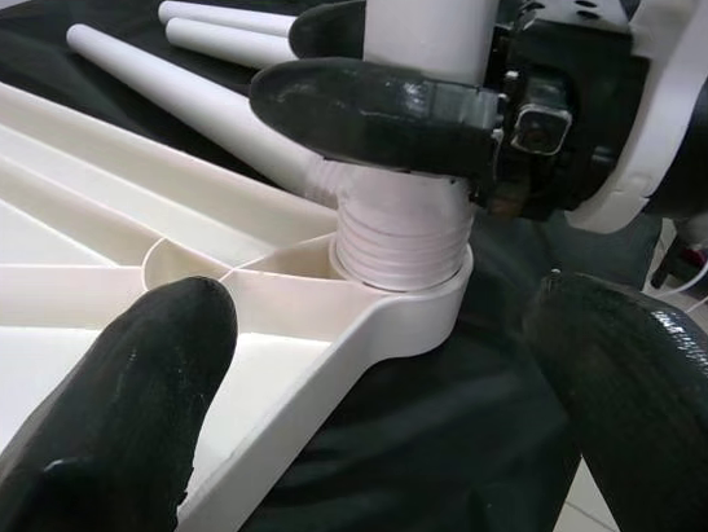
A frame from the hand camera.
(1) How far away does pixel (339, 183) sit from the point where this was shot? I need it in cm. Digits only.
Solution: 19.3
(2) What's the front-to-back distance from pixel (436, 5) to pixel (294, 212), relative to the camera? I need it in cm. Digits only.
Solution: 9.1
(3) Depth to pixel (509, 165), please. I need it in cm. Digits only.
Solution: 14.3
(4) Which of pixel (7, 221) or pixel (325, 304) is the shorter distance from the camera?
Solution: pixel (325, 304)
